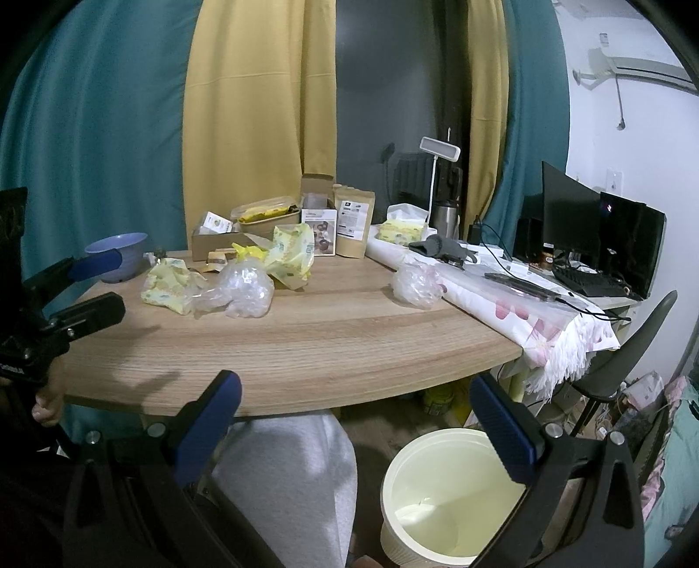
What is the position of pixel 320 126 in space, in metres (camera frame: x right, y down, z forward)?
(-0.088, -0.441, 0.610)

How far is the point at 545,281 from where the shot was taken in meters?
0.637

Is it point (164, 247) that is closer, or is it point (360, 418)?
point (164, 247)

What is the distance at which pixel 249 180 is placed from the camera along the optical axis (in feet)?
2.148

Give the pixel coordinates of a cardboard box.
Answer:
(219, 240)

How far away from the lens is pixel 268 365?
11.33 inches

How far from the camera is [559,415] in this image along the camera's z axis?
39.98 inches

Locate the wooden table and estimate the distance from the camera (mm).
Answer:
[332,345], 338 mm

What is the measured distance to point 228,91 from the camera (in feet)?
1.622

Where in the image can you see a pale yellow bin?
[441,498]

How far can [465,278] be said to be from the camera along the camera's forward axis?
0.480 m

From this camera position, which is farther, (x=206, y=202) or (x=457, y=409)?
(x=457, y=409)

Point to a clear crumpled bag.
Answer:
[247,289]

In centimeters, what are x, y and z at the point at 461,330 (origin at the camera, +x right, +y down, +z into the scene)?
(16.9, 6.1, 39.4)

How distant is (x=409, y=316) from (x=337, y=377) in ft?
0.628

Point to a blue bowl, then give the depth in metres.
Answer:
(133, 255), 0.429 metres

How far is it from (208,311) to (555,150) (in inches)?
52.76

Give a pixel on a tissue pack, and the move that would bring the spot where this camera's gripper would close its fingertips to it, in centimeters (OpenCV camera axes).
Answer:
[402,230], offset (13.5, -20.9, 59.0)

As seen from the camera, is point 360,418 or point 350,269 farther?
point 360,418

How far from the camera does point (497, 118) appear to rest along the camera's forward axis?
67.7cm

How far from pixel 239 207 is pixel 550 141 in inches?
47.56

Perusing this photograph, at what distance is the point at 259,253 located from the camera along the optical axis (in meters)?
0.480

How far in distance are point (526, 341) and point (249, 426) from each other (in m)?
0.406
